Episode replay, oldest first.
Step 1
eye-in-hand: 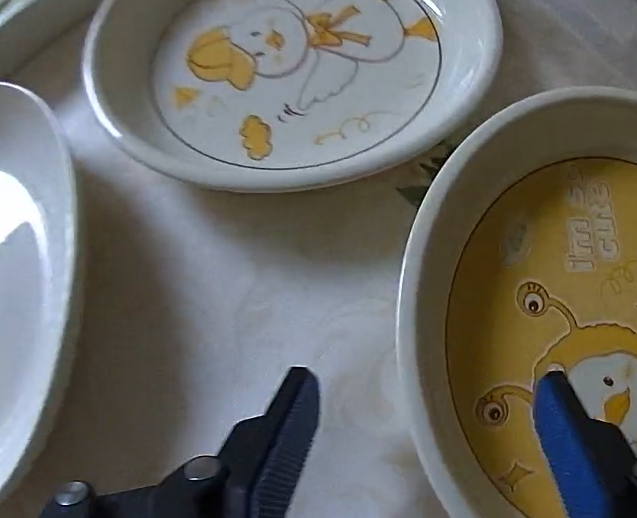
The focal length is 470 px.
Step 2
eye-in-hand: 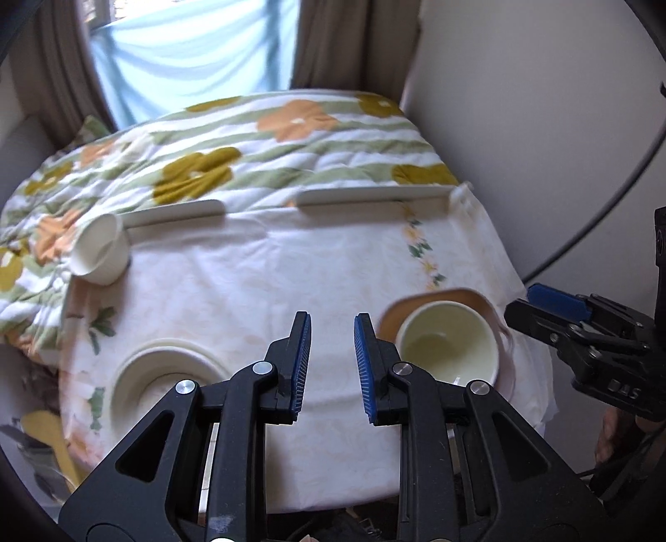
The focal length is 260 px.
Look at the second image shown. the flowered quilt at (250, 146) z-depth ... 74 cm
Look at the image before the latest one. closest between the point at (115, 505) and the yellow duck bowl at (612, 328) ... the point at (115, 505)
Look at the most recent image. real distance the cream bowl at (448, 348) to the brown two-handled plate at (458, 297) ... 6 cm
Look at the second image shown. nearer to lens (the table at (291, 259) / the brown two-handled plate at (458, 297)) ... the brown two-handled plate
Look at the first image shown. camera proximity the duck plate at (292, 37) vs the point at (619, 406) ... the point at (619, 406)
